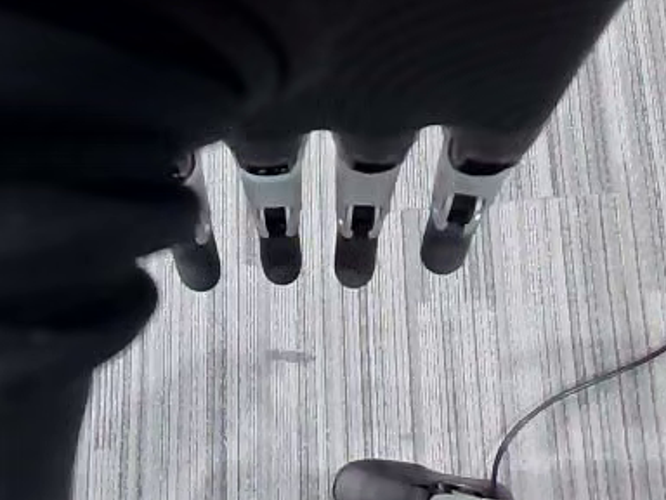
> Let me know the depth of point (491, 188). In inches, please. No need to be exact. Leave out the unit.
6
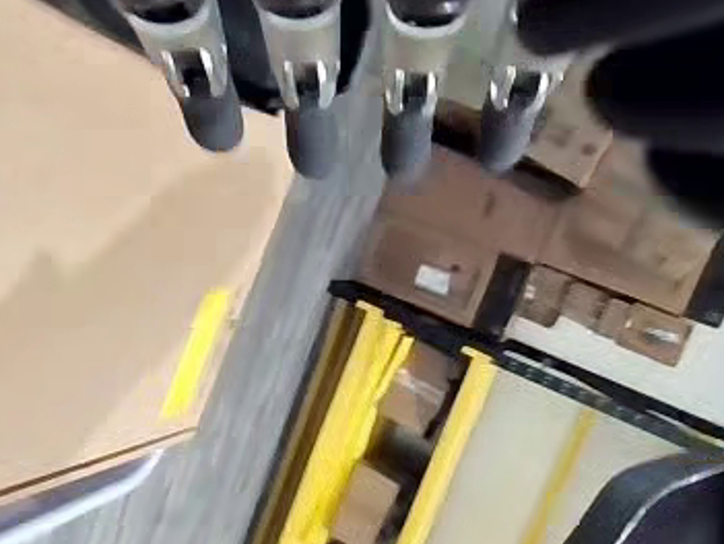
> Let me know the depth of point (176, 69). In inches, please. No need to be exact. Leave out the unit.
5
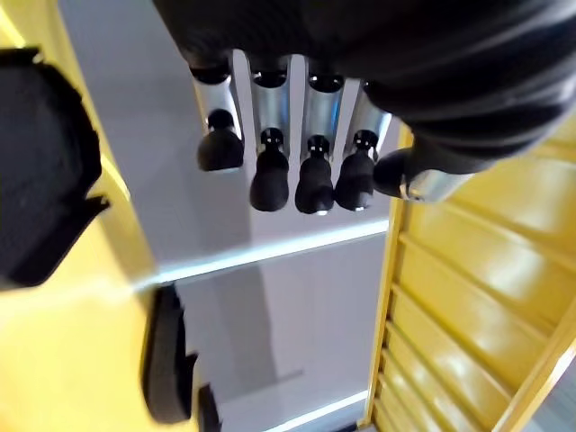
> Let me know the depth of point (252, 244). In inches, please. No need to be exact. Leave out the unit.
42
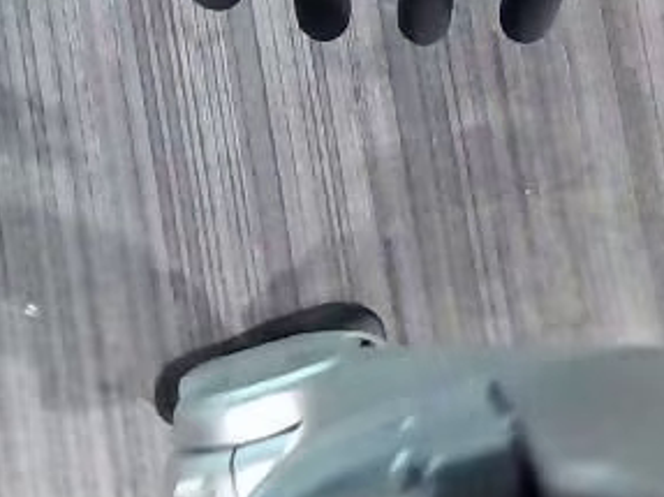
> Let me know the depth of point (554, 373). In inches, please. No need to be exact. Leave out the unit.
9
